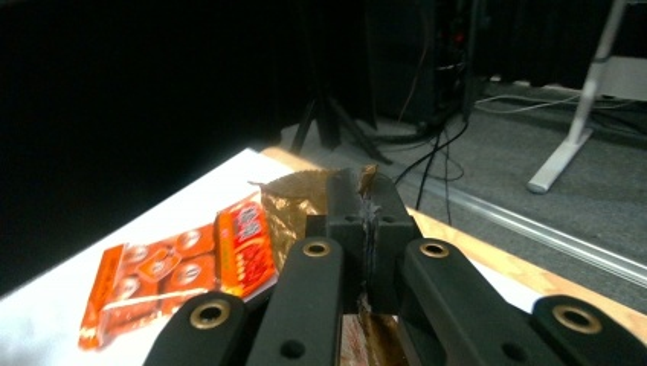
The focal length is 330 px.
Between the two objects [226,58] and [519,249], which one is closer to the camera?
[519,249]

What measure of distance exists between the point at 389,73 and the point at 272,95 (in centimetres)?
53.9

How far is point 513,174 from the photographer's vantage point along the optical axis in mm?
1387

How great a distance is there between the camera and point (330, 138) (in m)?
1.727

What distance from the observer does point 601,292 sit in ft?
3.131

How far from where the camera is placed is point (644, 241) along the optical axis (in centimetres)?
104.8

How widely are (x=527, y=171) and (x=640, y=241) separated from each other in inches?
17.24

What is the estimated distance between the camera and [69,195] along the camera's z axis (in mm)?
1003

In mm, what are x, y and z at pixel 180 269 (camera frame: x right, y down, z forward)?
(-193, 117, 452)

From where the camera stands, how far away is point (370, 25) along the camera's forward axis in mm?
1340

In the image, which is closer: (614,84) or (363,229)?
(363,229)

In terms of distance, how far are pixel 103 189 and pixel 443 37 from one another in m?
1.571

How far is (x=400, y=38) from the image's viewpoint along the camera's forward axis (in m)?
1.353

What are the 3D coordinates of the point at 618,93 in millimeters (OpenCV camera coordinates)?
(1131, -343, 1253)

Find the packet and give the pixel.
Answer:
(295, 200)

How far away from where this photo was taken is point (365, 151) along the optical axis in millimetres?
1647

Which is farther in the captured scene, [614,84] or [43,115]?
[614,84]

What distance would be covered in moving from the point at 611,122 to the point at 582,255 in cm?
86.3
